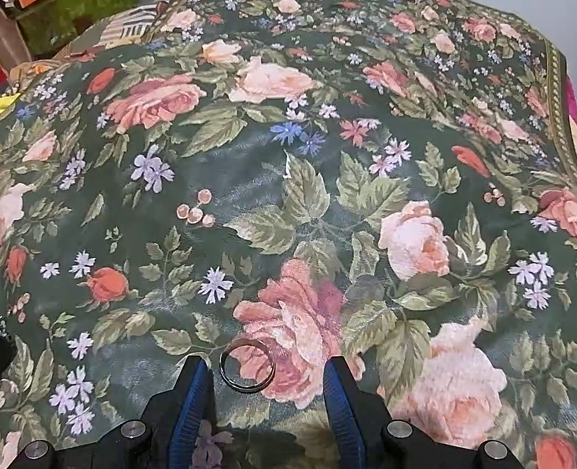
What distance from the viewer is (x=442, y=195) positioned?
14.6 centimetres

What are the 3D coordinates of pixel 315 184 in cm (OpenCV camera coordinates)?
(1.2, -2.3, 15.1)

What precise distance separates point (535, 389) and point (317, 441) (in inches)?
3.17

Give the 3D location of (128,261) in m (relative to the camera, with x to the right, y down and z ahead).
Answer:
(-0.077, 0.011, 0.148)

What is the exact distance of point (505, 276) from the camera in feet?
0.379

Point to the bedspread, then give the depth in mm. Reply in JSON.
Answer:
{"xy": [325, 170], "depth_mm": 153}

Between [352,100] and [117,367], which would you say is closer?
[117,367]

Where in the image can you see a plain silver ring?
(246, 364)

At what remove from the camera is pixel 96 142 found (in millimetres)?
178

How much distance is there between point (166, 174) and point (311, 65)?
14.3 cm

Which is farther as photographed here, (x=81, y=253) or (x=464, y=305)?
(x=81, y=253)

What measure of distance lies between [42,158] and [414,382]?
0.267m

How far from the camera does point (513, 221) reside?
139 millimetres

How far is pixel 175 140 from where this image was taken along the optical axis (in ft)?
0.524

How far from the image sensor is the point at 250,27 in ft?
1.432

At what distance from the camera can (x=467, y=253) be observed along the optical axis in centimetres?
13.5

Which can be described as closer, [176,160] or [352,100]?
[176,160]

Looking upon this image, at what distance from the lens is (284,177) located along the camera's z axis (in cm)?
15.2

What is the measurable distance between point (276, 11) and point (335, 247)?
495 mm
